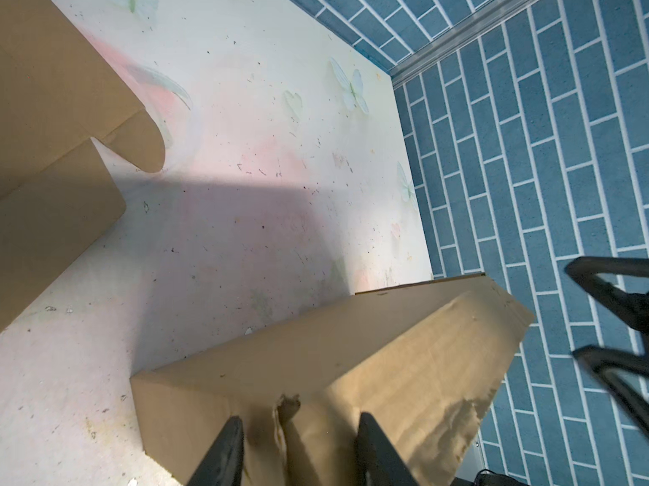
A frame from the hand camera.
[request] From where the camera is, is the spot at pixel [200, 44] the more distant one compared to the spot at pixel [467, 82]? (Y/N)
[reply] N
